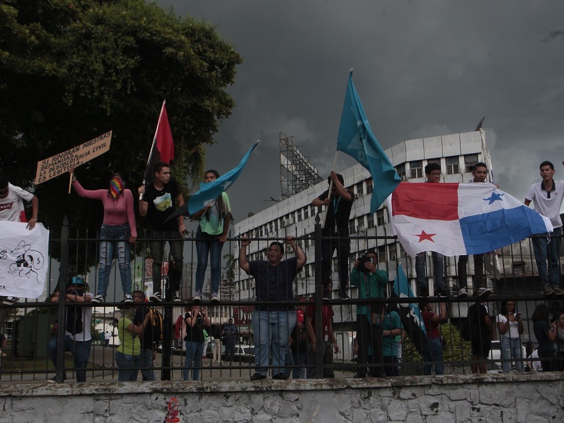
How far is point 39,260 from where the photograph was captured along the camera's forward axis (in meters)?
8.06

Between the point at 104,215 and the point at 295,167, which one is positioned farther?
the point at 295,167

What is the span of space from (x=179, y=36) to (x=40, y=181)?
904cm

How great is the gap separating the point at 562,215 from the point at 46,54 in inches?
513

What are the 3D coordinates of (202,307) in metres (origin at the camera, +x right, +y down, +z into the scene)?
(-1.04, 1.26, 7.88)

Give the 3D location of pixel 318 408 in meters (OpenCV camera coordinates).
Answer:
(0.45, 2.43, 7.39)

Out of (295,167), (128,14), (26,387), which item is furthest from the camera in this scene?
(295,167)

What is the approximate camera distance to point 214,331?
11.6m

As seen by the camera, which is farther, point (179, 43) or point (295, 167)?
point (295, 167)

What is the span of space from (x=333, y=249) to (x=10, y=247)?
4362 millimetres

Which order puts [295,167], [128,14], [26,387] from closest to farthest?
[26,387] → [128,14] → [295,167]

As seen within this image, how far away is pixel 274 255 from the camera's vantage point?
8.05m

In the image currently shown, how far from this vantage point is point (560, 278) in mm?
8498

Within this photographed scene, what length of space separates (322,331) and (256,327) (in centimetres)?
85

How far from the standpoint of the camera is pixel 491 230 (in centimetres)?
847

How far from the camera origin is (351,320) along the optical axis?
804 cm

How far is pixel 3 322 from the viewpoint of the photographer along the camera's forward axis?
839cm

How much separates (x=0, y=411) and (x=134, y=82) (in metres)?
11.7

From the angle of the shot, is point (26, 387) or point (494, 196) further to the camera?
point (494, 196)

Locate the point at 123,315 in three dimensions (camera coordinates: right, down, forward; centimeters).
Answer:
(-210, 138, 799)

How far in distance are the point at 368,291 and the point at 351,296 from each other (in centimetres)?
33

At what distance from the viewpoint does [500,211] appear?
28.0ft

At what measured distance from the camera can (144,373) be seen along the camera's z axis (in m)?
7.86
